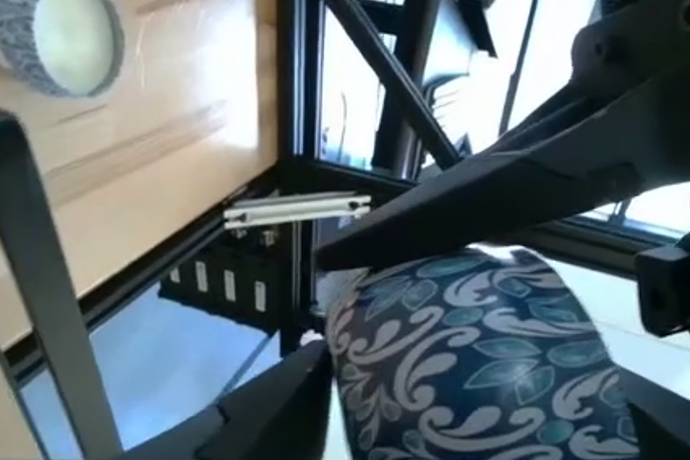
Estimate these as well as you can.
Suppose you drive the end effector forward by 10cm. Would you still come up short of the blue-and-white patterned candle stick holder at pixel <54, 31>?
1: No
2: Yes
2
Along the approach direction, how far is the blue-patterned holder at pixel <7, 7> past the fingertips?
1: 17cm
2: 12cm
3: 25cm
4: 36cm
1
Tell me the sideways distance I'd have to cover to line up with the blue-and-white patterned candle stick holder at pixel <54, 31>.
1: 17cm right
2: 17cm left
2
Tell me the sideways distance I'd have to cover to line up with the blue-patterned holder at pixel <7, 7>.
1: 19cm right
2: 19cm left
2
